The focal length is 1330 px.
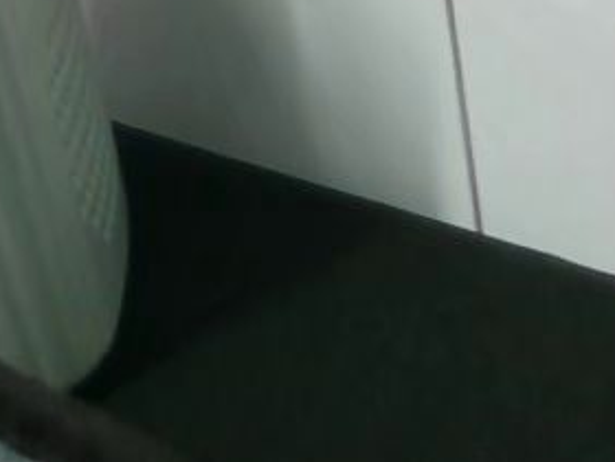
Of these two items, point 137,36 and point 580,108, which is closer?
point 580,108

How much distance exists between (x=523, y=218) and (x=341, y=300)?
7.5cm

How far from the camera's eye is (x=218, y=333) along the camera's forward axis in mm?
497

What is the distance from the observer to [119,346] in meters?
0.50

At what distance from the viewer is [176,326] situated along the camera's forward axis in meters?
0.50

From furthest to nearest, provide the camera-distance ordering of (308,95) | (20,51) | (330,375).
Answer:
(308,95) > (330,375) > (20,51)

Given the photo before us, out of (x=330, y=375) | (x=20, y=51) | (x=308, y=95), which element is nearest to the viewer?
(x=20, y=51)

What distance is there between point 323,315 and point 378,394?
5.7 centimetres

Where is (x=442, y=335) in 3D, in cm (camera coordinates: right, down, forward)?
(4.8, 3.7, 47.1)

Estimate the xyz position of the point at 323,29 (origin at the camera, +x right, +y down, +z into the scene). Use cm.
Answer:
(0.7, -8.1, 53.7)

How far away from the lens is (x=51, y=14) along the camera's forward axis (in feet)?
1.35

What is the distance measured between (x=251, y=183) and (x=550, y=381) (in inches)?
8.16

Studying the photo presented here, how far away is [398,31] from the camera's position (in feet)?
1.66

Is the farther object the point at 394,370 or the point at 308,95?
the point at 308,95

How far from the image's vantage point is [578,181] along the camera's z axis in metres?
0.47

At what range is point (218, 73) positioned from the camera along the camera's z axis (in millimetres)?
605

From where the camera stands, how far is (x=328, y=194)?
57.7cm

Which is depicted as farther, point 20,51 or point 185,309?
point 185,309

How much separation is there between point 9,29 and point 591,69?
18.9 centimetres

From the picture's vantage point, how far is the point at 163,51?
2.069 feet

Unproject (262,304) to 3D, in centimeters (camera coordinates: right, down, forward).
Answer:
(-1.7, 2.8, 50.9)

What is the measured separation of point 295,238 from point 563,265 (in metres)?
0.12

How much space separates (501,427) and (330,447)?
55 mm
